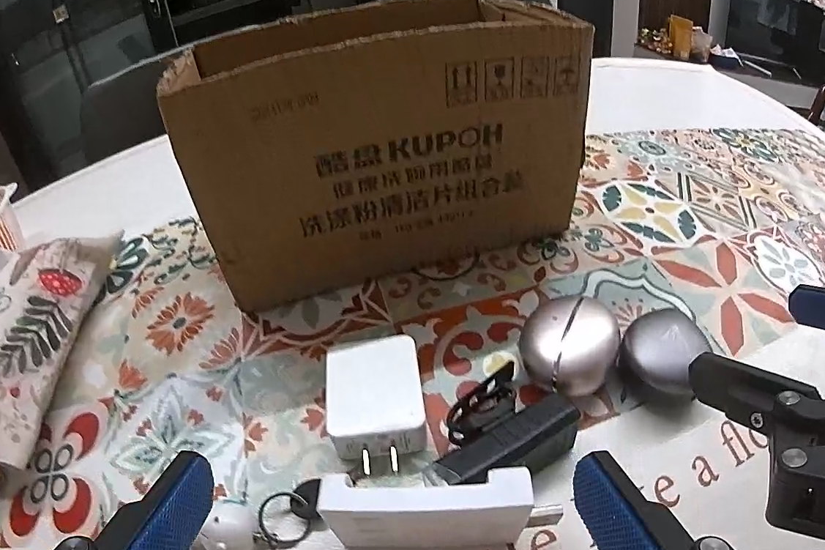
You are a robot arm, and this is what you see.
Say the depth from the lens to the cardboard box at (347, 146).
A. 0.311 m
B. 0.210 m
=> B. 0.210 m
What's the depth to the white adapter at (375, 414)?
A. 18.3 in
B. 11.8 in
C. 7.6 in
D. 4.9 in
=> C. 7.6 in
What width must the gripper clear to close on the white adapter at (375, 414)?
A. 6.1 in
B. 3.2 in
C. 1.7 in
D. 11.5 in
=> C. 1.7 in
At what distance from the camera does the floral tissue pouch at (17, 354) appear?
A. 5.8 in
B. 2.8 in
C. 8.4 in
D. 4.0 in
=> C. 8.4 in
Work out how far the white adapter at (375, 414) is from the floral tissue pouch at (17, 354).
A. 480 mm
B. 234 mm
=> B. 234 mm
